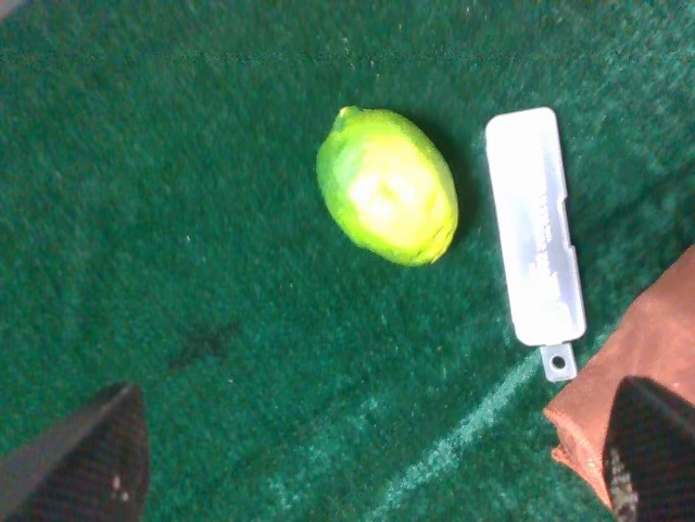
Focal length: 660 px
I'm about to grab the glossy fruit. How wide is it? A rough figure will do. Maybe 78 millimetres.
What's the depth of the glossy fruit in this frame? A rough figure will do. 314 millimetres from the camera.
